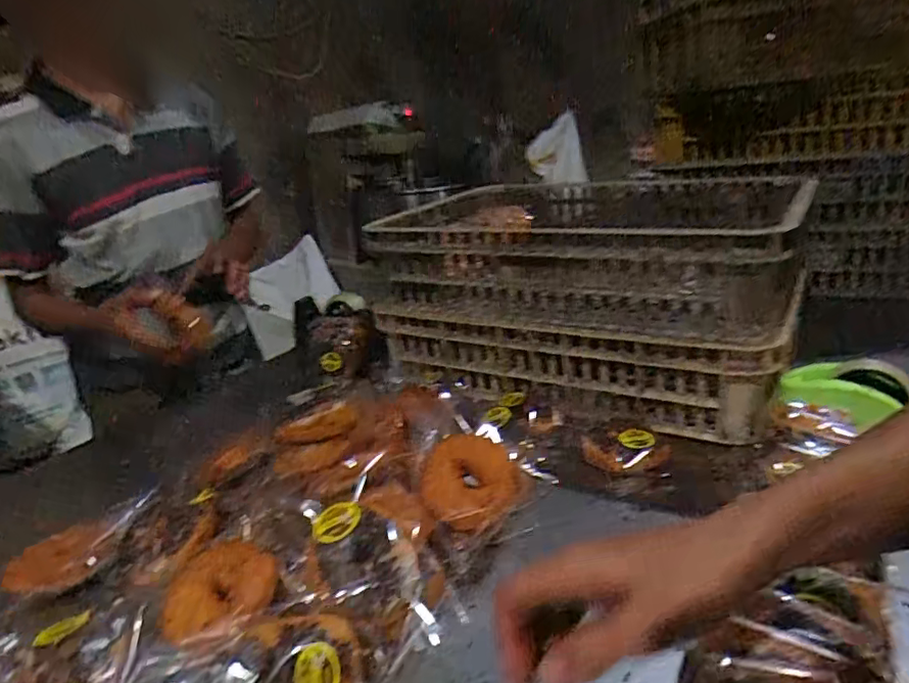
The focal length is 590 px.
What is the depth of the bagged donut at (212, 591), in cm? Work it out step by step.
Opposite edges: (159, 616), (278, 570)
True size ≈ 10.9 cm
Size in the image = √((278 − 159)² + (616 − 570)²) = 128 px
Depth = focal length × true size ÷ size in the image = 590 × 10.9 ÷ 128 = 50.2 cm
